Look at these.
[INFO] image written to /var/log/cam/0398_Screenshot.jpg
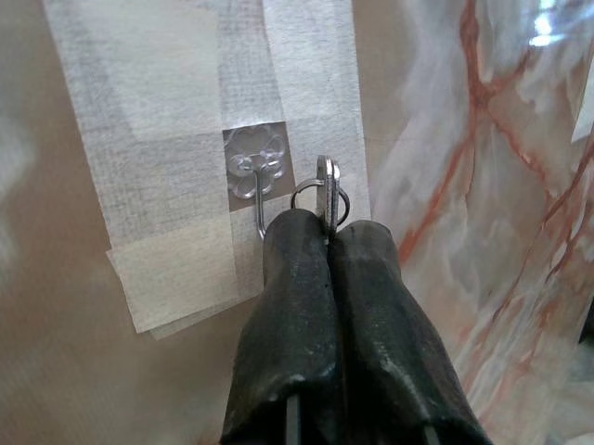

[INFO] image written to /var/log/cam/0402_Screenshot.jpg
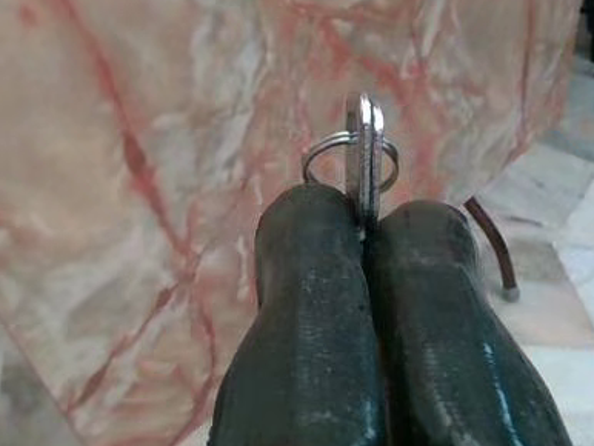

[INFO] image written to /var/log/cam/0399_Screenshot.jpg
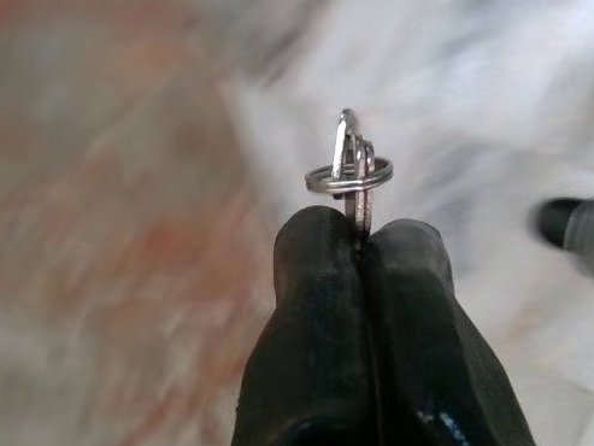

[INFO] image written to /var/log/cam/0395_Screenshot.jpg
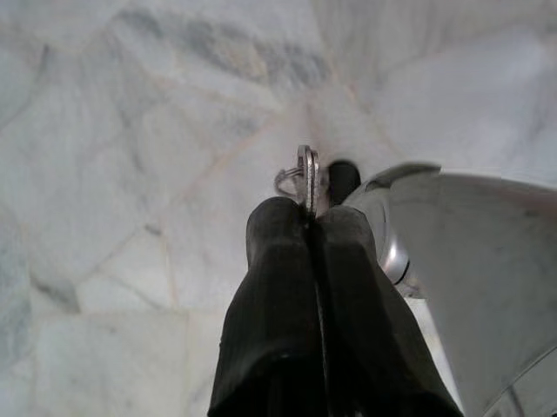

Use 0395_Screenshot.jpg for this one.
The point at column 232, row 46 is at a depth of 0.62 meters.
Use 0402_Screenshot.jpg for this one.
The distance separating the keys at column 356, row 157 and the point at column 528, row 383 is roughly 0.04 meters.
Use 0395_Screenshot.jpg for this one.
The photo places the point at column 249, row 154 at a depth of 0.63 meters.
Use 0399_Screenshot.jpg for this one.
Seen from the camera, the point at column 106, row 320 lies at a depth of 0.34 meters.
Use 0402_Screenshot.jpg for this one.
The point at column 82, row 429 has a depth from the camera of 0.56 meters.
